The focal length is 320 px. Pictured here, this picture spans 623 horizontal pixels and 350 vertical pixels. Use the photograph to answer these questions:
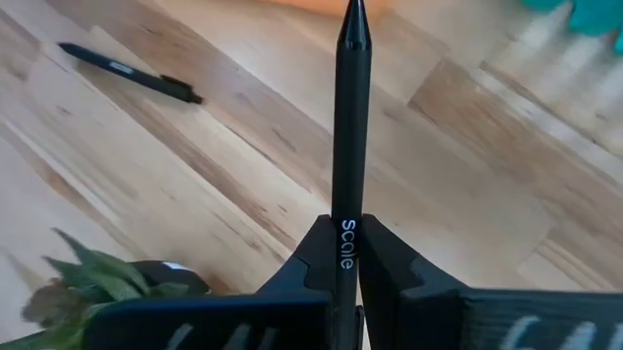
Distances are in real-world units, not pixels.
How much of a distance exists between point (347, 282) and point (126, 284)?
0.139 m

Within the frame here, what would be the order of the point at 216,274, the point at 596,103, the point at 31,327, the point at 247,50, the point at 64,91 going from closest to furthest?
the point at 596,103 → the point at 247,50 → the point at 216,274 → the point at 64,91 → the point at 31,327

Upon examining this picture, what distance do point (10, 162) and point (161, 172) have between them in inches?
6.54

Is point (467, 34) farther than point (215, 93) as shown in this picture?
No

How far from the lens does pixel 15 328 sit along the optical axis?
0.315 metres

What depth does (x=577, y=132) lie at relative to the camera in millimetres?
187

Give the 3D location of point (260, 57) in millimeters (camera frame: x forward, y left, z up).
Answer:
(231, 37, 85)

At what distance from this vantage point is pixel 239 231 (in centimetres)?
24.7

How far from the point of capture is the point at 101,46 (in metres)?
0.265

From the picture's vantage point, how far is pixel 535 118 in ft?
0.628

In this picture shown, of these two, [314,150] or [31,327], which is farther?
[31,327]

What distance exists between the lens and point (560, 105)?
0.617ft

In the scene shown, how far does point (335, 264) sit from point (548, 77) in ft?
0.650

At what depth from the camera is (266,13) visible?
226mm

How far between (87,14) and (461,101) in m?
0.303

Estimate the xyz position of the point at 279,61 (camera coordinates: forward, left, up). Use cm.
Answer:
(22.8, 2.3, 8.1)

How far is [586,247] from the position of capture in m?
0.191

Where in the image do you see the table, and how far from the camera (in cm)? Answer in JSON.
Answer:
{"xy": [125, 71], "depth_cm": 25.2}
